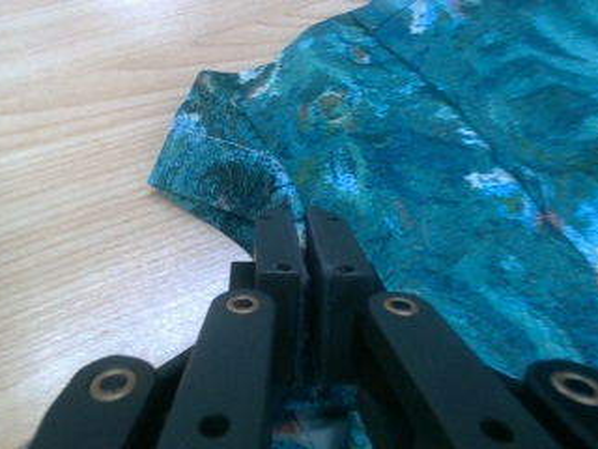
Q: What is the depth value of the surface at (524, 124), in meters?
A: About 0.13 meters.
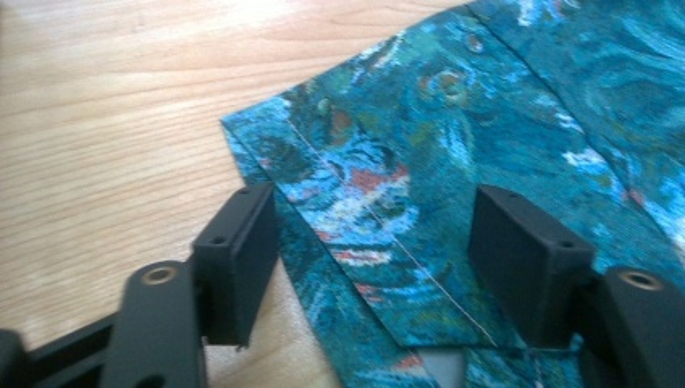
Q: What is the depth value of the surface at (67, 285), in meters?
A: About 0.10 meters.
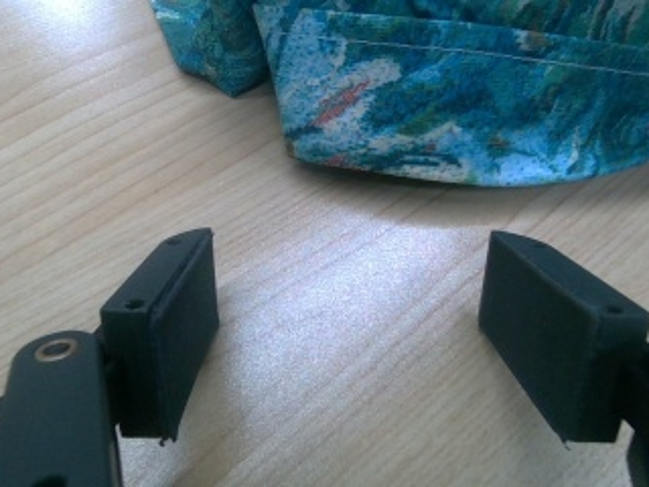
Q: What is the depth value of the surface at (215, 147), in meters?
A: About 0.13 meters.
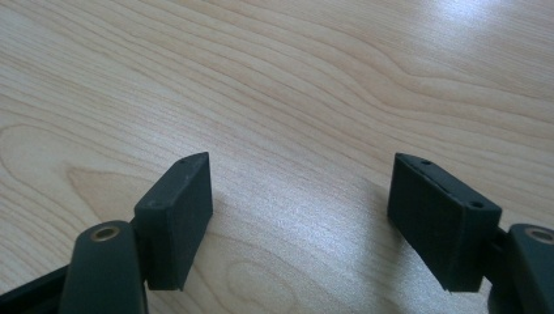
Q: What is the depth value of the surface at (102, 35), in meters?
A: About 0.16 meters.
